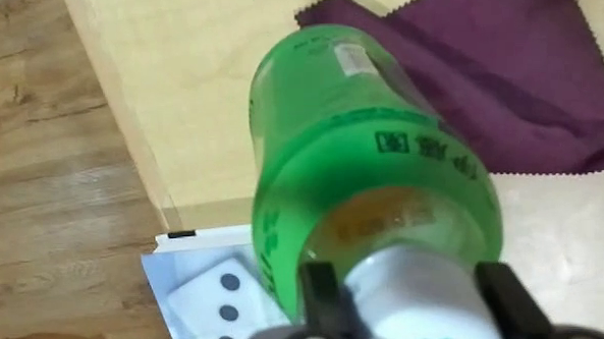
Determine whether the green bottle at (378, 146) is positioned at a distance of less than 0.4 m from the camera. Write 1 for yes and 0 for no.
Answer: 1
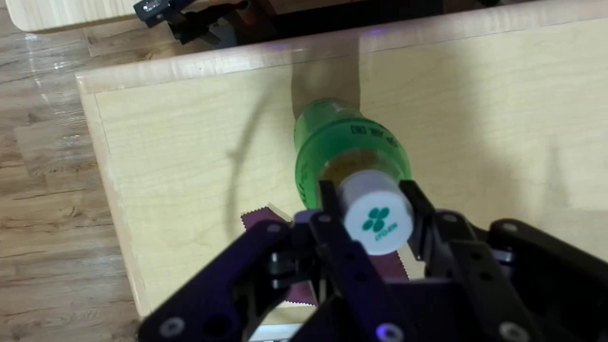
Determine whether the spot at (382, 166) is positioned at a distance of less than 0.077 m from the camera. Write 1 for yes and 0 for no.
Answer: 0
